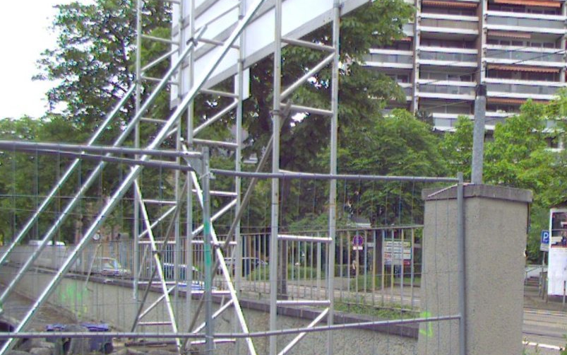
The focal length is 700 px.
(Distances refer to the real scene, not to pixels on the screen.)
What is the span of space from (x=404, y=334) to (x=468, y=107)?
1.67 m

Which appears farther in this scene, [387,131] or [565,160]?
[387,131]

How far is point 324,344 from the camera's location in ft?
19.6

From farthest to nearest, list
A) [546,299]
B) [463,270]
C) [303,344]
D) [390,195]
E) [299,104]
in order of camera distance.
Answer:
[390,195] → [546,299] → [303,344] → [299,104] → [463,270]

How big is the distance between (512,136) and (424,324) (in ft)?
166

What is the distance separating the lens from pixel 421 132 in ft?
137

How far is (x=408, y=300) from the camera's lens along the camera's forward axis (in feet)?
17.3

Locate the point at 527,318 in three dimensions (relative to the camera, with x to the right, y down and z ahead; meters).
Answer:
(6.66, 3.64, 18.10)

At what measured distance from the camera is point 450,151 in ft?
168

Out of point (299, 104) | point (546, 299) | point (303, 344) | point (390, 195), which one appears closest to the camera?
point (299, 104)

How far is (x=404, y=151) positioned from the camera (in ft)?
130

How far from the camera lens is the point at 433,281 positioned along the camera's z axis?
472 cm

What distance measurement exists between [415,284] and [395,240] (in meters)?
0.73

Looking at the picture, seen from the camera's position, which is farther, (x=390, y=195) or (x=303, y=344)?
(x=390, y=195)

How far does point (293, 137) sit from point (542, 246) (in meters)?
23.7

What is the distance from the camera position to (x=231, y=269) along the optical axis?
292 inches

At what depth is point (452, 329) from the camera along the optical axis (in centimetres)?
444

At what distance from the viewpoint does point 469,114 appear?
488 cm

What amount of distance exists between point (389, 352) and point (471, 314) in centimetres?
101

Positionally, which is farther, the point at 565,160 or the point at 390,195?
the point at 390,195

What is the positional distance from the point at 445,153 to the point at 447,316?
159ft

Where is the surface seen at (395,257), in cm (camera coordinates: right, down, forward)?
(90, 61, 550)

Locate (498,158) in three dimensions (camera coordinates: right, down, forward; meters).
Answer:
(14.74, -1.29, 46.87)
